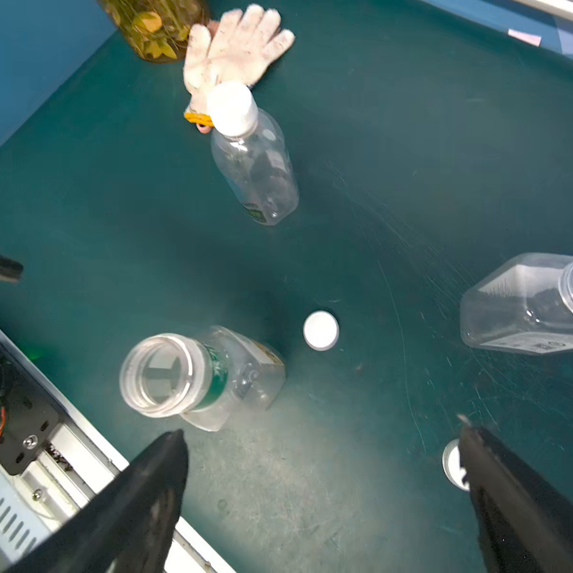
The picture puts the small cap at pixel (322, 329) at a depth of 36.4 cm.
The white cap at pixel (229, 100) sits 26.9 cm from the camera.
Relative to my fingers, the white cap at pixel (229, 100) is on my left.
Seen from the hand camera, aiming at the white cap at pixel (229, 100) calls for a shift up.
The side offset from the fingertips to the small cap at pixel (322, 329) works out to 0.3 cm to the right.
